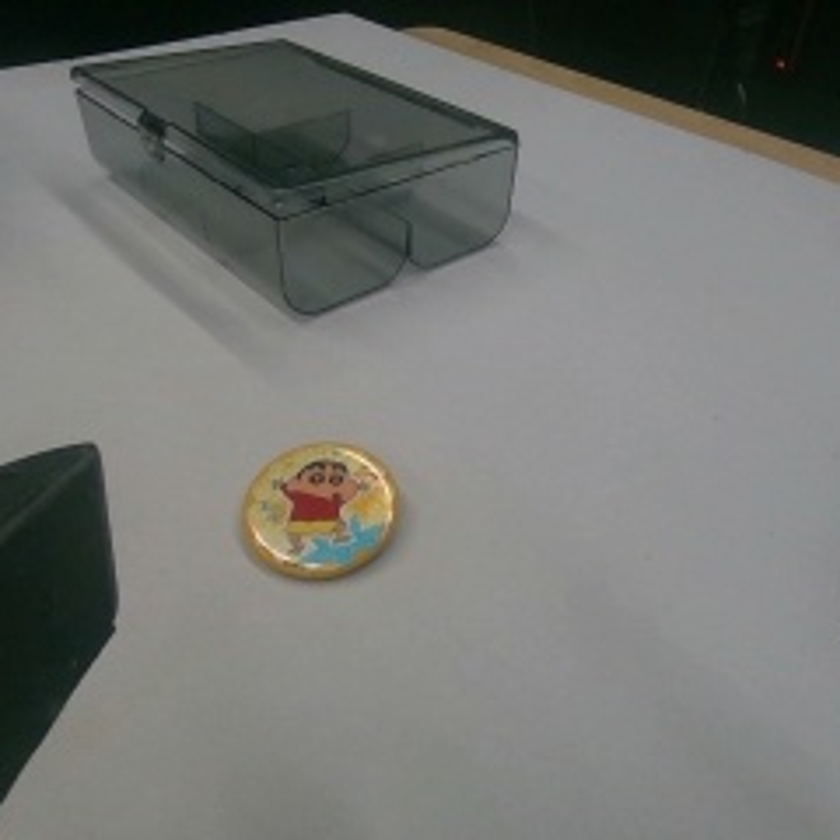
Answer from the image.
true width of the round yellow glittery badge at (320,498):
42 millimetres
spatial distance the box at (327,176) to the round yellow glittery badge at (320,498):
126 millimetres
